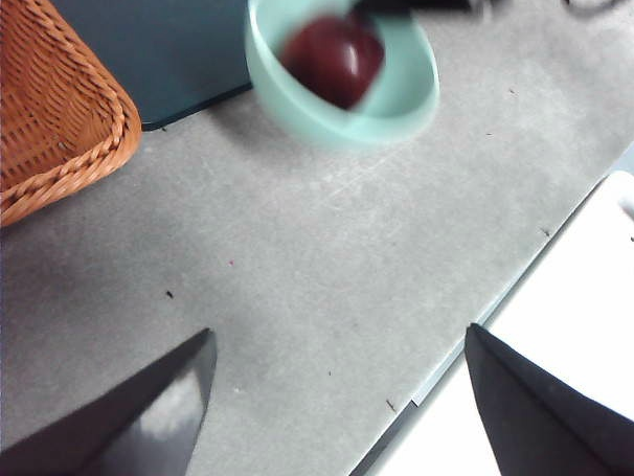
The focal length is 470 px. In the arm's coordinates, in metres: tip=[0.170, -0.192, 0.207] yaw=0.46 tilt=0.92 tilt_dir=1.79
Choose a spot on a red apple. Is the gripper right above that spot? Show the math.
Red apple: at (333, 54)
Spot straight below the gripper: (249, 431)
Error right in the image ≈ 0.022 m
Error up in the image ≈ 0.215 m
Image right, in the arm's axes = (cos(yaw), sin(yaw)) = (cos(0.46), sin(0.46)) = (0.896, 0.444)
Image up, in the arm's axes = (-sin(yaw), cos(yaw)) = (-0.444, 0.896)
Move = error right × image right + error up × image up = 0.022 × (0.896, 0.444) + 0.215 × (-0.444, 0.896) = (-0.076, 0.202) m
Target = tip + move = (0.170, -0.192) + (-0.076, 0.202) = (0.094, 0.010) m
Length of the move = √((-0.076)² + 0.202²) = 0.216 m
Lined up (within 0.02 m)? 0.216 ≥ 0.02, so no
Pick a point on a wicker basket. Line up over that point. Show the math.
Wicker basket: at (70, 126)
Spot straight below the gripper: (249, 431)
Error right in the image ≈ -0.129 m
Error up in the image ≈ 0.165 m
Image right, in the arm's axes = (cos(yaw), sin(yaw)) = (cos(0.46), sin(0.46)) = (0.896, 0.444)
Image up, in the arm's axes = (-sin(yaw), cos(yaw)) = (-0.444, 0.896)
Move = error right × image right + error up × image up = -0.129 × (0.896, 0.444) + 0.165 × (-0.444, 0.896) = (-0.189, 0.091) m
Target = tip + move = (0.170, -0.192) + (-0.189, 0.091) = (-0.019, -0.101) m
Length of the move = √((-0.189)² + 0.091²) = 0.210 m
Already lined up (within 0.02 m)? 0.210 ≥ 0.02, so no
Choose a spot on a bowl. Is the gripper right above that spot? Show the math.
Bowl: at (395, 109)
Spot straight below the gripper: (249, 431)
Error right in the image ≈ 0.076 m
Error up in the image ≈ 0.207 m
Image right, in the arm's axes = (cos(yaw), sin(yaw)) = (cos(0.46), sin(0.46)) = (0.896, 0.444)
Image up, in the arm's axes = (-sin(yaw), cos(yaw)) = (-0.444, 0.896)
Move = error right × image right + error up × image up = 0.076 × (0.896, 0.444) + 0.207 × (-0.444, 0.896) = (-0.024, 0.219) m
Target = tip + move = (0.170, -0.192) + (-0.024, 0.219) = (0.146, 0.027) m
Length of the move = √((-0.024)² + 0.219²) = 0.220 m
Lined up (within 0.02 m)? 0.220 ≥ 0.02, so no
